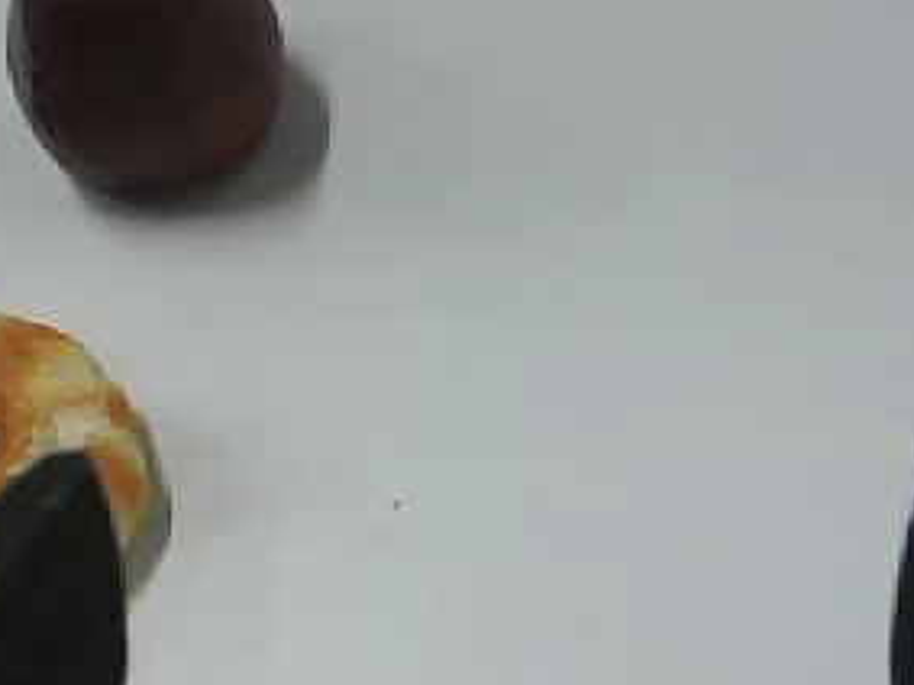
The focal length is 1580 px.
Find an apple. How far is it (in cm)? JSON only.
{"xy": [146, 37], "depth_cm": 38.5}
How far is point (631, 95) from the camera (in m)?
0.448
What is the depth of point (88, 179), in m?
0.416
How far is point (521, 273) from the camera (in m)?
0.413
